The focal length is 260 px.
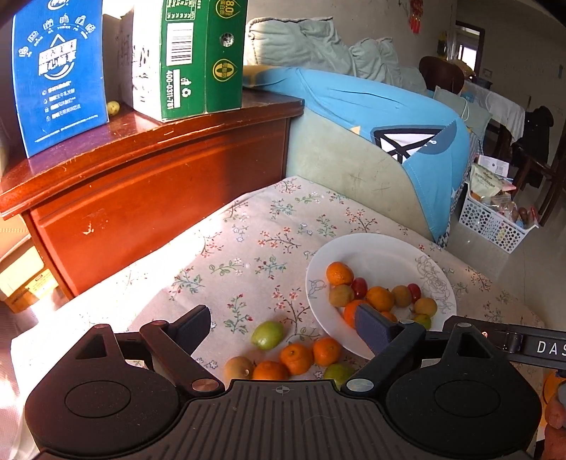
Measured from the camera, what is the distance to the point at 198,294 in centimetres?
29.9

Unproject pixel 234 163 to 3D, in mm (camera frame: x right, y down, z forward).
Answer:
(-79, -130, 403)

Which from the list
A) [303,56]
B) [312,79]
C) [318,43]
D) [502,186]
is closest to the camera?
[312,79]

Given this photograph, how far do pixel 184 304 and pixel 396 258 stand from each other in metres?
0.290

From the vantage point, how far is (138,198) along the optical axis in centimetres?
29.8

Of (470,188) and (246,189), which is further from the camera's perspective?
(470,188)

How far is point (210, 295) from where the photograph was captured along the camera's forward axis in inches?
11.82

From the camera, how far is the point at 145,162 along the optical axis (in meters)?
0.282

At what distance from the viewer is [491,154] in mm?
1942

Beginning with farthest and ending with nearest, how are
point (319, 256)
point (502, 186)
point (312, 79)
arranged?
1. point (502, 186)
2. point (312, 79)
3. point (319, 256)

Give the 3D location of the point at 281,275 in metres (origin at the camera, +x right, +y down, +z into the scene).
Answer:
(-0.003, 0.039, 0.334)

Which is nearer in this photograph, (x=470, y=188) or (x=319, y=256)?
(x=319, y=256)

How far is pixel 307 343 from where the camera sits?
10.37 inches

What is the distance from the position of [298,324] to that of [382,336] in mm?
185

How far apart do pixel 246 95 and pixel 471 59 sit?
463.7 centimetres

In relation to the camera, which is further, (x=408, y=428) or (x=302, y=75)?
(x=302, y=75)

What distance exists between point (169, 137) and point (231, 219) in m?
0.164

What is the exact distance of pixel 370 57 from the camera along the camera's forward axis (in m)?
0.845

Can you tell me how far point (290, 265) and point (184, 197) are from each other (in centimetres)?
18.0

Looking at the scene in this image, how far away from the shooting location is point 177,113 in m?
0.267

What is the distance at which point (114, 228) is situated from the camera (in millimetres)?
288

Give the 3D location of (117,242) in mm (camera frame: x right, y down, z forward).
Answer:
(-218, -3, 299)

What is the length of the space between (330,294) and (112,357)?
0.251 m
